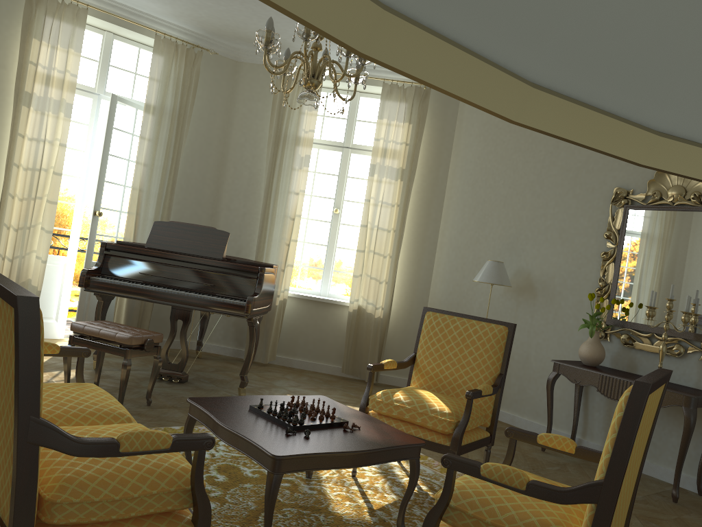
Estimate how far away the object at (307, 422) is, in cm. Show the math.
Endpoints: (248, 409), (346, 422)
Real size ≈ 50.2 cm
Size in the image = √((346 − 248)² + (422 − 409)²) = 99 px
Focal length ≈ 610 px
Depth = focal length × real size ÷ size in the image = 610 × 50.2 ÷ 99 = 309.3 cm
